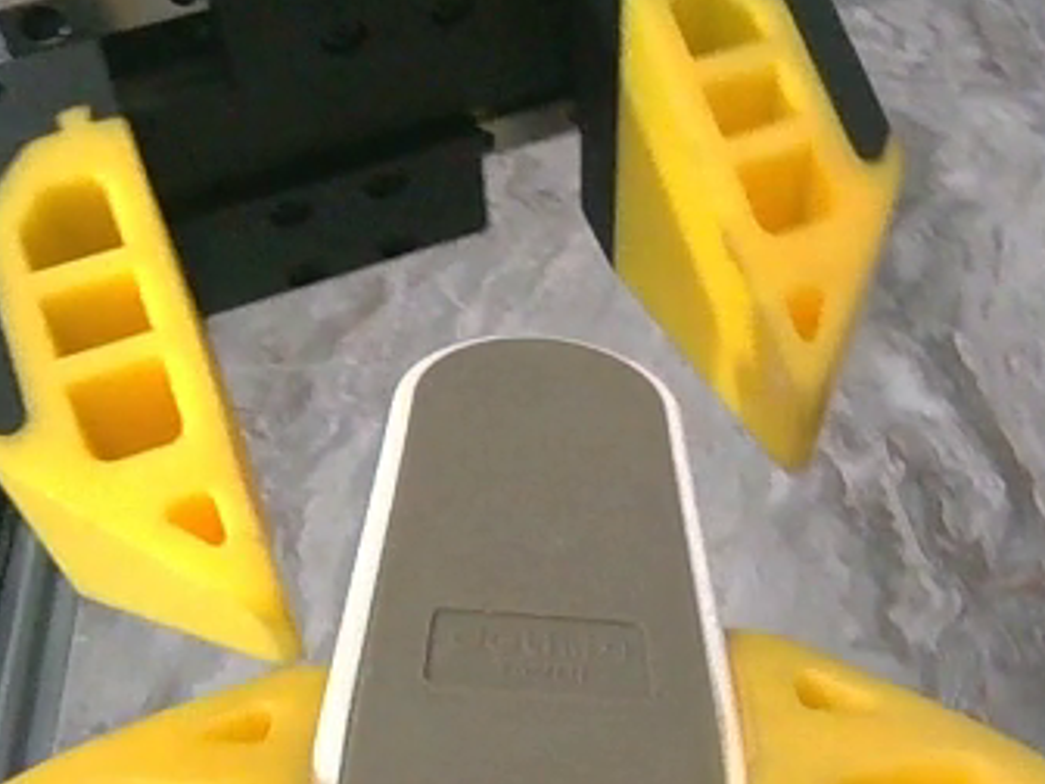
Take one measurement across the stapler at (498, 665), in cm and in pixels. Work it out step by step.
Actual size ≈ 2.7 cm
Endpoints: (333, 652), (733, 684)
Apparent size = √((733 − 333)² + (684 − 652)²) = 401 px
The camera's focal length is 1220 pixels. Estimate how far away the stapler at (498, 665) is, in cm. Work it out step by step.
Distance from the camera = focal length × actual size ÷ apparent size = 1220 × 2.7 ÷ 401 = 8.2 cm
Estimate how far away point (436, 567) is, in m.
0.089
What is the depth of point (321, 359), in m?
0.525
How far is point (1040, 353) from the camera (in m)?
0.438
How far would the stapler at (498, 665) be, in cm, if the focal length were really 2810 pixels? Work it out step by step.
Distance from the camera = focal length × actual size ÷ apparent size = 2810 × 2.7 ÷ 401 = 18.9 cm
